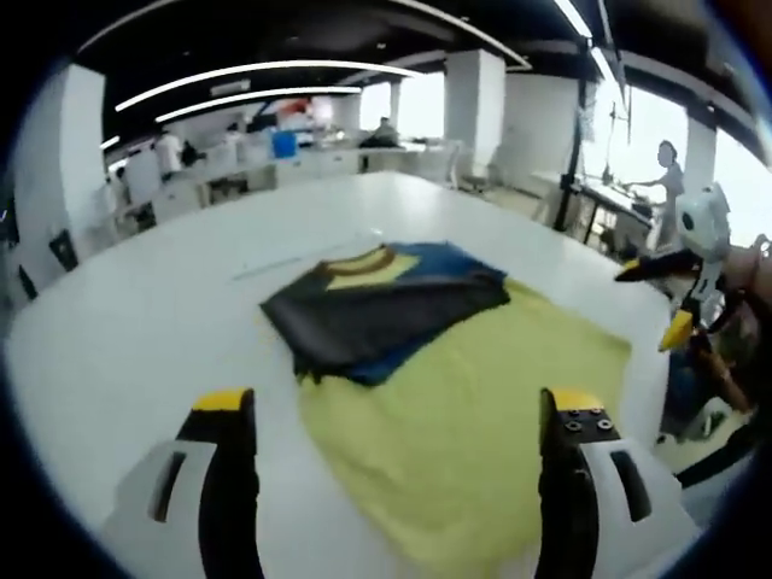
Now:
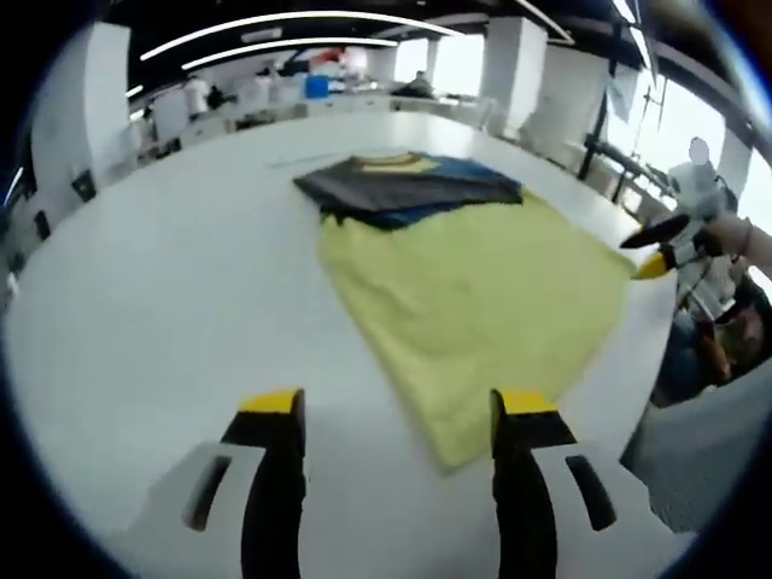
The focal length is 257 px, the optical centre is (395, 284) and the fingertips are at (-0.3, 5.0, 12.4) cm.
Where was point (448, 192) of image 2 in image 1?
[429, 312]
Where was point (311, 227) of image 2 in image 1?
[286, 375]
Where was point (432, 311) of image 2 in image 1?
[425, 488]
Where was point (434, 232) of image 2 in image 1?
[420, 374]
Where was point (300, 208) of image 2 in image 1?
[271, 342]
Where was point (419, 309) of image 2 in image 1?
[412, 486]
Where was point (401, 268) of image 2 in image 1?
[389, 438]
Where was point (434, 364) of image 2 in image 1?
[430, 537]
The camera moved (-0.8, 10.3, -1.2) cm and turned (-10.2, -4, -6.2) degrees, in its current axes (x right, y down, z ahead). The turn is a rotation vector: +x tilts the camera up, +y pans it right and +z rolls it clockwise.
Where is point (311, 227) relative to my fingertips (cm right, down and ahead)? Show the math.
In image 1: (286, 375)
Lens distortion: too large to triangulate
Estimated depth ≈ 24.3 cm
Right of the camera ≈ -8.4 cm
Down from the camera ≈ -5.7 cm
From the fingertips = (right, down, depth) - fingertips = (-8.4, -5.7, 24.3) - (-0.3, 5.0, 12.4) = (-8.1, -10.7, 11.9) cm
If I closed now, would that point be between the fingertips? no
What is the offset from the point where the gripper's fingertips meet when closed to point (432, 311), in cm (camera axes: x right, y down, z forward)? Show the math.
In image 1: (425, 488)
Lens distortion: too large to triangulate
Estimated depth ≈ 17.6 cm
Right of the camera = (x - centre x) × depth / focal length = (432 - 395) × 17.6 / 257 = 2.5 cm
Down from the camera = (y - centre y) × depth / focal length = (311 - 284) × 17.6 / 257 = 1.8 cm
From the fingertips = (right, down, depth) - fingertips = (2.5, 1.8, 17.6) - (-0.3, 5.0, 12.4) = (2.8, -3.2, 5.2) cm
If I closed now, would that point be between the fingertips? no
